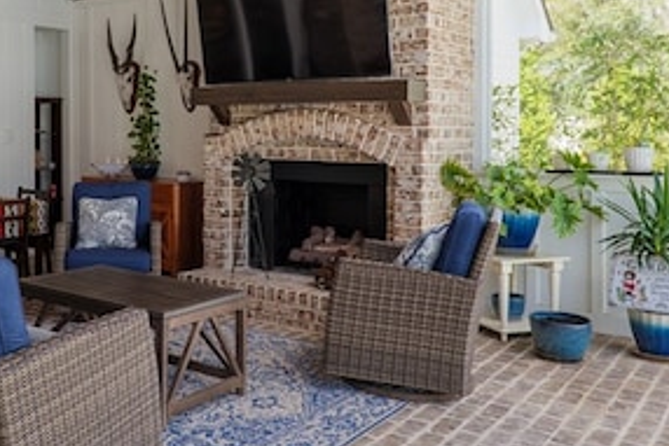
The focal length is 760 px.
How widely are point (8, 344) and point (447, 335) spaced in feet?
7.03

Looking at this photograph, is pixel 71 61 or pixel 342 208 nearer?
pixel 342 208

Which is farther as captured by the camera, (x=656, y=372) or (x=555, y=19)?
(x=555, y=19)

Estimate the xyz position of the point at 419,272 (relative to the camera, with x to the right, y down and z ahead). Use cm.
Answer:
(39, 22, 382)

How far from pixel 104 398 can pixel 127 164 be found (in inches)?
190

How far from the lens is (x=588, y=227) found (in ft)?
17.1

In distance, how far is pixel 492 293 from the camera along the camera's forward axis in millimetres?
5477

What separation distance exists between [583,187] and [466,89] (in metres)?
0.96

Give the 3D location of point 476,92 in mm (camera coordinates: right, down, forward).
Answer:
(944, -913, 5397)

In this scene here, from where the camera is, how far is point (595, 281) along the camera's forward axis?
523cm

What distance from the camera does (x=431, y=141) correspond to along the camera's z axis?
490cm

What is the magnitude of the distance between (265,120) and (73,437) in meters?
3.39

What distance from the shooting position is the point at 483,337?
5085 millimetres

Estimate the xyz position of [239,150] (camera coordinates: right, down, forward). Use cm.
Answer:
(-71, -54, 562)

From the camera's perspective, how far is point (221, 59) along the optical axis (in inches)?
215

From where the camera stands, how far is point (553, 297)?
506 cm

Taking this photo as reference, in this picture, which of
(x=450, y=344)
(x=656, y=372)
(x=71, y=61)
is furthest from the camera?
(x=71, y=61)

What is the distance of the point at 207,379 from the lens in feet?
12.9

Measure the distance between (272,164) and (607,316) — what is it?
2.41 metres

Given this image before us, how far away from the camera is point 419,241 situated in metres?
3.98

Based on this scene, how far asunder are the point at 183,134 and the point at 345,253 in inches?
93.4

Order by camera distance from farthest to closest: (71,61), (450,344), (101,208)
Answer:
(71,61) → (101,208) → (450,344)

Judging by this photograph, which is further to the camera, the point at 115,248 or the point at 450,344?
the point at 115,248
